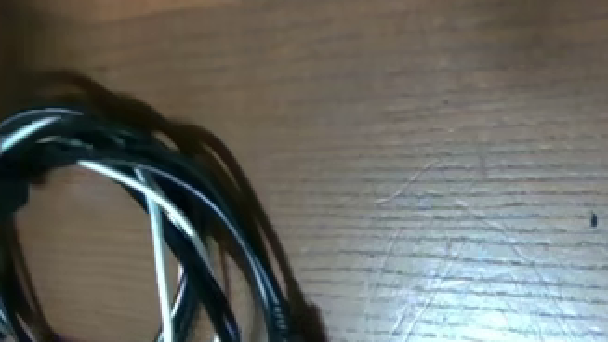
In terms of depth, which comes first from the camera: point <491, 105> or the coil @ <112, 276>?
Point <491, 105>.

Which lies at the greater depth: point <177, 108> or point <508, 80>?
Point <177, 108>.

Is the camera more than 14 centimetres away from point <330, 149>? Answer yes or no.
Yes.

